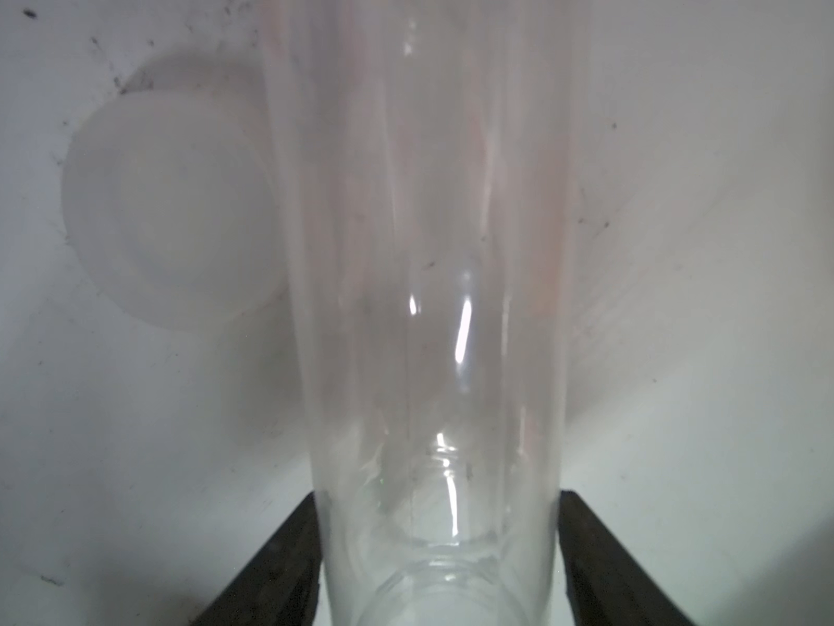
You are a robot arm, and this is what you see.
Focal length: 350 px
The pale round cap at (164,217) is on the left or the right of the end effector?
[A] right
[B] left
[B]
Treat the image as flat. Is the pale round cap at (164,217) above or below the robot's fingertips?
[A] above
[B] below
[A]
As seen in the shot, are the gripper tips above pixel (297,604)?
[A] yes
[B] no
[A]
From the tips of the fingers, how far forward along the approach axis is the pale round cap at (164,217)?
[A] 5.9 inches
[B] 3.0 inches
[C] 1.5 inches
[C]
